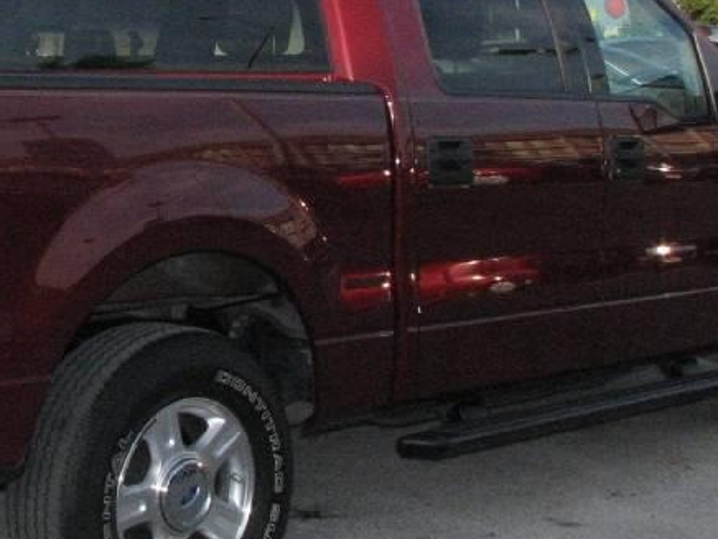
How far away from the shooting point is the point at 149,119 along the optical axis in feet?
12.5

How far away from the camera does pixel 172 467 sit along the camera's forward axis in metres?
3.94

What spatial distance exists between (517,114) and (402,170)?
22.5 inches

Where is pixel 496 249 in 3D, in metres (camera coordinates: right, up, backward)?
(0.40, 0.06, -4.79)

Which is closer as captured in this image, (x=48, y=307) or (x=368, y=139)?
(x=48, y=307)

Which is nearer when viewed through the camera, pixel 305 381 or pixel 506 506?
pixel 305 381

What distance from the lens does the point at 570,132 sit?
16.6ft

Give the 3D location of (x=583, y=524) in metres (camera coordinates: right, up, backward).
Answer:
(0.69, -0.78, -5.14)

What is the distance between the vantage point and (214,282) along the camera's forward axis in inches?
165

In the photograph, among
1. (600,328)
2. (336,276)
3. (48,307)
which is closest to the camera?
(48,307)

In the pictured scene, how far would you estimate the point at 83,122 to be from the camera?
3.66 meters

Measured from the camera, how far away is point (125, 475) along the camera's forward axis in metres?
3.85

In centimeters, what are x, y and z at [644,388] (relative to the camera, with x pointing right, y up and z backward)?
(95, -39, -556)

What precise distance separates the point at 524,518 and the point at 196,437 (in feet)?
5.02

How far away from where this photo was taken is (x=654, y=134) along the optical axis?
541 centimetres

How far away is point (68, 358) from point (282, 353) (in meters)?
0.79

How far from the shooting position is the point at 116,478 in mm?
3773

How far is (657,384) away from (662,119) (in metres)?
0.90

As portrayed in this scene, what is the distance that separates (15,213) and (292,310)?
3.36ft

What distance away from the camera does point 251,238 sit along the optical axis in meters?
4.04

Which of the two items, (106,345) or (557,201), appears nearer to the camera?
(106,345)

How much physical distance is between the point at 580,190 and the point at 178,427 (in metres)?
1.71

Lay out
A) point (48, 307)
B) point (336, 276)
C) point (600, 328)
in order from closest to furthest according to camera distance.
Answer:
point (48, 307) → point (336, 276) → point (600, 328)
